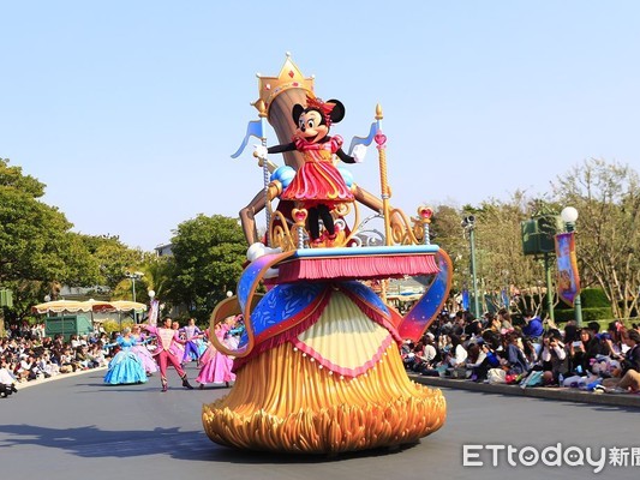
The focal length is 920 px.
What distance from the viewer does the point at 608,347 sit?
593 inches

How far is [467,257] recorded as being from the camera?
43.3m

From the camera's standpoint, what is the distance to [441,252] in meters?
10.3

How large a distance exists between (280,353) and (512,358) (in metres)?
8.83

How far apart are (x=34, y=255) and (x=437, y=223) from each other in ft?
84.6

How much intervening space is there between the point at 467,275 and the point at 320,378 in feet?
112

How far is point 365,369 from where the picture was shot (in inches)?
376

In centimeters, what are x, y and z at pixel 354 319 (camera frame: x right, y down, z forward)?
(37, 85, 978)

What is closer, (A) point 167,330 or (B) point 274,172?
(B) point 274,172

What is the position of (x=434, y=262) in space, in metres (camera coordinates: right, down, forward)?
(1.23, 0.24, 9.89)

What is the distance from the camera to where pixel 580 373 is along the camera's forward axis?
50.4 feet

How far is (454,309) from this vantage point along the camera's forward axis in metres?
50.1

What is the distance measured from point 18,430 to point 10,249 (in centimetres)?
3143

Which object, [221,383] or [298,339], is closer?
[298,339]

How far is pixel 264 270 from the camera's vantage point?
956 cm

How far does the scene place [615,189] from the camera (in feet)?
114

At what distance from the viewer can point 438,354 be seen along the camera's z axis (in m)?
21.9

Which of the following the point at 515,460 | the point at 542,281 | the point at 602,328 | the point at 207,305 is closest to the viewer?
the point at 515,460

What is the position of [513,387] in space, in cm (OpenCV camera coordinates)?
(345, 263, 1642)

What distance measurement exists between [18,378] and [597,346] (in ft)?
64.5

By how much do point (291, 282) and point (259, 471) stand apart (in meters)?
1.95

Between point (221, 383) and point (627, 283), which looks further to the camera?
point (627, 283)

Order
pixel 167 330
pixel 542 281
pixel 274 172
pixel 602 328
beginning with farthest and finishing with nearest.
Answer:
pixel 542 281
pixel 602 328
pixel 167 330
pixel 274 172
